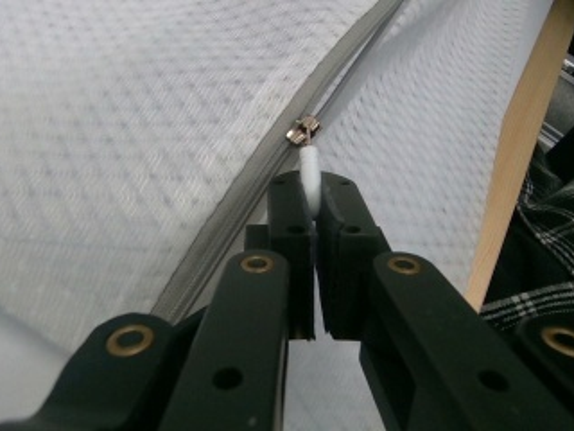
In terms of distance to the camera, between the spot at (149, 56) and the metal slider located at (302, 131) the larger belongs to the spot at (149, 56).
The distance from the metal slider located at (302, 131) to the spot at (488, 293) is 18.7 cm.
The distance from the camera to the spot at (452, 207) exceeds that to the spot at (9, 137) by 4.7 cm.
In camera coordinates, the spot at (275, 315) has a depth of 6.3 cm.
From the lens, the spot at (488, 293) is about 25.4 cm away.
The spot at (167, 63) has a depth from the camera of 16.3 cm.
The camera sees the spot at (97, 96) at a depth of 14.9 cm.
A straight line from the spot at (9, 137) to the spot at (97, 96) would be 3.4 cm long.
